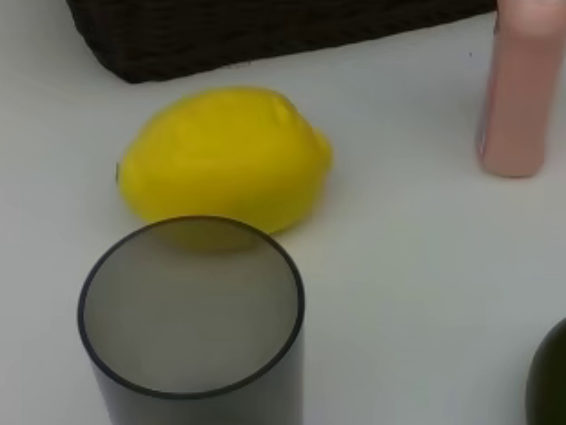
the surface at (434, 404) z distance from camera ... 17in.
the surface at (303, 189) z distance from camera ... 18in.
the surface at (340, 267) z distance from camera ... 18in.
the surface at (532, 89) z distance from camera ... 18in.
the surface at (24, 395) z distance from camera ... 17in.
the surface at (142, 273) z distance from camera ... 14in.
